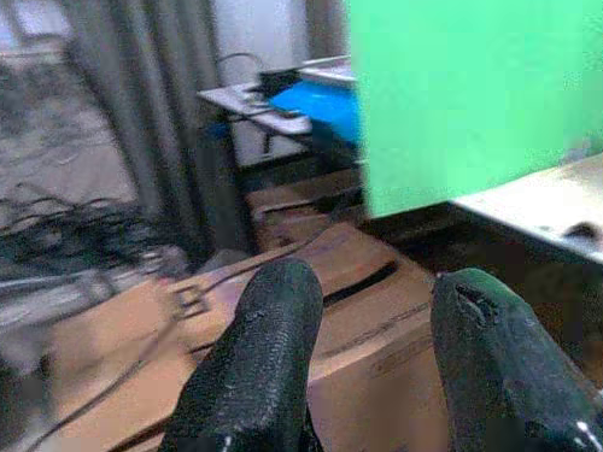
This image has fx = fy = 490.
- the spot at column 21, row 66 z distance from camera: 1.09 m
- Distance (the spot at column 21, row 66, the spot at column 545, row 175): 1.06 m
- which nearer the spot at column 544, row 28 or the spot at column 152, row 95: The spot at column 544, row 28
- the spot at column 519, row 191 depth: 0.54 m
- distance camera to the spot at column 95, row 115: 1.18 m
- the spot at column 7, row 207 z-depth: 1.10 m
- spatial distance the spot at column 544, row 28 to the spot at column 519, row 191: 0.18 m
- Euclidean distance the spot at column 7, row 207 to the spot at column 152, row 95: 0.41 m
